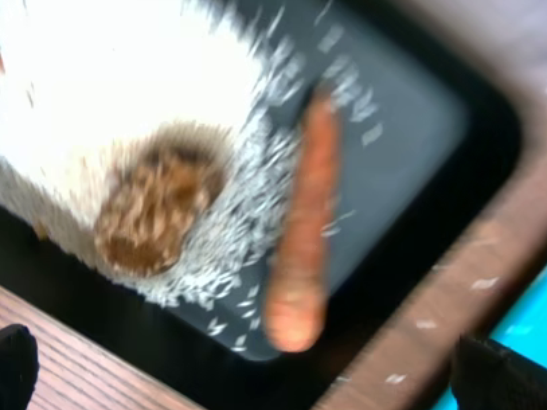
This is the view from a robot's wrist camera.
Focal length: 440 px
fingers to the black tray near <442, 164> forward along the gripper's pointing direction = 12.6 cm
the black tray near <442, 164> L/R of the jaws = right
